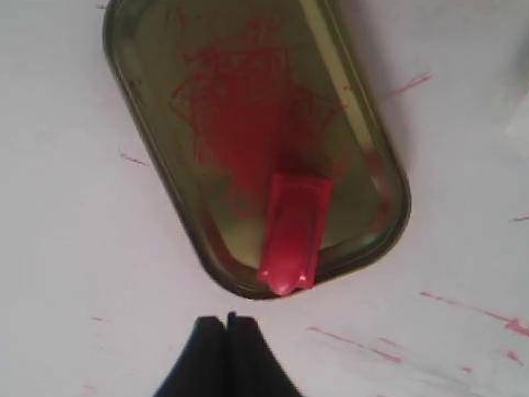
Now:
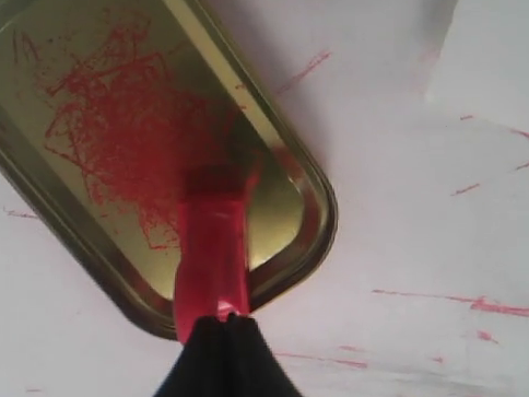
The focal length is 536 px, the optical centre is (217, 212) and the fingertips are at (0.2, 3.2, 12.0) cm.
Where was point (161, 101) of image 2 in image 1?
[276, 87]
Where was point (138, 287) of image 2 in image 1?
[215, 244]
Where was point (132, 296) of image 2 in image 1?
[208, 252]
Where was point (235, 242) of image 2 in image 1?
[315, 220]
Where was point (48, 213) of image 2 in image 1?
[158, 161]
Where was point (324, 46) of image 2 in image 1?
[426, 69]
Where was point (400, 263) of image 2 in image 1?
[451, 271]
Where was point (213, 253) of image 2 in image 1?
[297, 221]
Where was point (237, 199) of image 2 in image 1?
[324, 182]
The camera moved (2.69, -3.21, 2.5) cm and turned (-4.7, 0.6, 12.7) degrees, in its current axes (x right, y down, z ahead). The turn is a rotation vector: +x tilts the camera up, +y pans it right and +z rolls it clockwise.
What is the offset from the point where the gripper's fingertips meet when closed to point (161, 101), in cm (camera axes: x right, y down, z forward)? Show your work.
Match in image 1: (276, 87)
Lens distortion: small
Corrected for the turn = (276, 87) rotated by (4.7, -0.6, -12.7) degrees = (237, 30)
Shift in x = 237 - 161 = 76 px
Pixels from centre = 237 - 217 = 20 px
Depth = (focal length × move right - pixels from centre × move ahead) / shift = (536 × 2.69 - 20 × 2.5) / 76 = (1441.84 - 50) / 76 = 1391.84 / 76 = 18.3 cm
Right of the camera = (x - centre x) × depth / focal length = (161 - 217) × 18.3 / 536 = -1.9 cm
Down from the camera = (y - centre y) × depth / focal length = (101 - 212) × 18.3 / 536 = -3.8 cm
Offset = (right, down, depth) - fingertips = (-1.9, -3.8, 18.3) - (0.2, 3.2, 12.0) = (-2.1, -7.0, 6.3) cm
Would the fingertips close on that exact spot? no
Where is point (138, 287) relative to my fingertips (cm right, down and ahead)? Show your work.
Match in image 1: (215, 244)
Lens distortion: small
Corrected for the turn = (215, 244) rotated by (4.7, -0.6, -12.7) degrees = (212, 201)
Shift in y = 201 - 287 = -86 px
Pixels from centre = 201 - 212 = -11 px
Depth = (focal length × move down - pixels from centre × move ahead) / shift = (536 × (-3.21) - (-11) × 2.5) / (-86) = (-1720.56 - (-27.5)) / (-86) = -1693.06 / (-86) = 19.7 cm
Right of the camera = (x - centre x) × depth / focal length = (138 - 217) × 19.7 / 536 = -2.9 cm
Down from the camera = (y - centre y) × depth / focal length = (287 - 212) × 19.7 / 536 = 2.8 cm
Offset = (right, down, depth) - fingertips = (-2.9, 2.8, 19.7) - (0.2, 3.2, 12.0) = (-3.1, -0.4, 7.7) cm
Would the fingertips close on that exact spot? no
